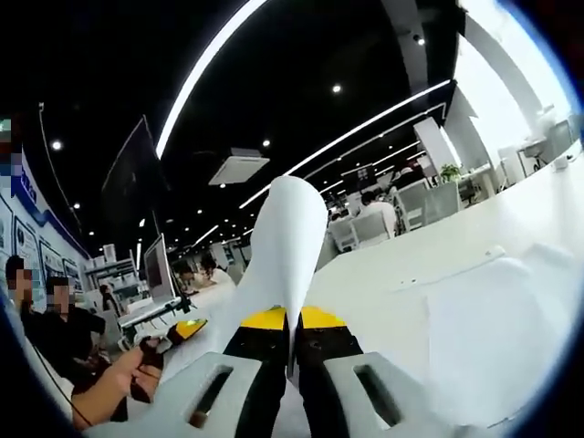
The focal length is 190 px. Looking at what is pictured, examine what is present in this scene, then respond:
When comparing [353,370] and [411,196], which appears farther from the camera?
[411,196]

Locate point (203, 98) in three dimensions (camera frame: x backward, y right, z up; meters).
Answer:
(-1.897, -1.132, 1.583)

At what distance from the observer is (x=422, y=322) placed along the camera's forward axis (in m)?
0.225

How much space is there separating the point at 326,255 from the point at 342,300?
323.8 cm

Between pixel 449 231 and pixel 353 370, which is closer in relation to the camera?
pixel 353 370

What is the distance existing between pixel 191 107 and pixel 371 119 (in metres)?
3.338

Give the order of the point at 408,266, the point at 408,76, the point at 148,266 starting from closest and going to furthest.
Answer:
1. the point at 408,266
2. the point at 148,266
3. the point at 408,76

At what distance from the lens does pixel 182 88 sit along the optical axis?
126.7 cm

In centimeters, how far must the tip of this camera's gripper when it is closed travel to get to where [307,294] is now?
57.1

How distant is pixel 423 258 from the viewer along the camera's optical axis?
0.466 metres

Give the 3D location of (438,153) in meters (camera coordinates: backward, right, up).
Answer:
(-4.003, 4.106, 1.911)

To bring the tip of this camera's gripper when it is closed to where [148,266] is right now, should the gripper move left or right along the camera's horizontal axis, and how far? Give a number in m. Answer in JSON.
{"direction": "left", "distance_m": 0.717}

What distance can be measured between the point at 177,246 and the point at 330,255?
4746 mm

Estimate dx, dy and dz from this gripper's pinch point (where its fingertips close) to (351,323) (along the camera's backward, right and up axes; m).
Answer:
(-0.213, 0.110, -0.153)

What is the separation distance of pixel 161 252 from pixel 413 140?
7221 mm

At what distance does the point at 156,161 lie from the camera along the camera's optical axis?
55.5 centimetres

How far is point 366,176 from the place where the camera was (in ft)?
9.449

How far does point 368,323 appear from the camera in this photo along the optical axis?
1.022ft

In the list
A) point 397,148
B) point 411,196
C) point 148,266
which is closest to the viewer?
point 148,266

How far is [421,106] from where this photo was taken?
354.9 centimetres

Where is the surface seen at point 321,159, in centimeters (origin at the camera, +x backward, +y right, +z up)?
(-535.5, 85.1, 181.9)

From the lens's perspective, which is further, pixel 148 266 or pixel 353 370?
pixel 148 266

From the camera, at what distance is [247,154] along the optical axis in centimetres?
318.0

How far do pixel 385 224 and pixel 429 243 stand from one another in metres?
1.540

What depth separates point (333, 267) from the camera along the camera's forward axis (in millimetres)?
904

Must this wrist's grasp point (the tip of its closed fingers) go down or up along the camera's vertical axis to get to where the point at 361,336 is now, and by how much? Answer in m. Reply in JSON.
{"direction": "down", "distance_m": 0.147}

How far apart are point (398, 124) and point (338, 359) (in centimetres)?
577.2
